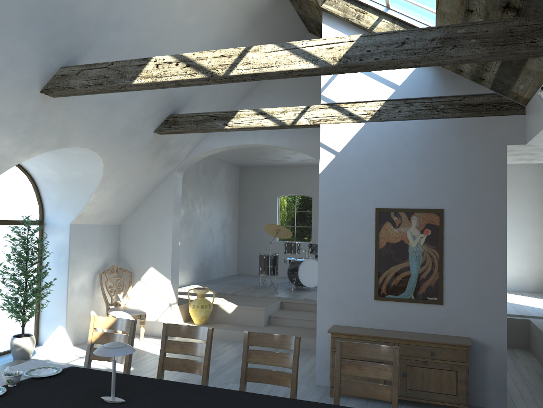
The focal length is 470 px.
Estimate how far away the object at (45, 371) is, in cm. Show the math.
Edge pixels: (24, 374), (62, 370)
Actual size ≈ 27.5 cm
Apparent size = √((62 - 24)² + (374 - 370)²) = 38 px
Depth = focal length · actual size / apparent size = 470 · 27.5 / 38 = 340.1 cm
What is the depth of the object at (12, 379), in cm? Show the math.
Edge pixels: (1, 373), (22, 373)
Actual size ≈ 14.2 cm
Apparent size = 22 - 1 = 21 px
Depth = focal length · actual size / apparent size = 470 · 14.2 / 21 = 317.8 cm
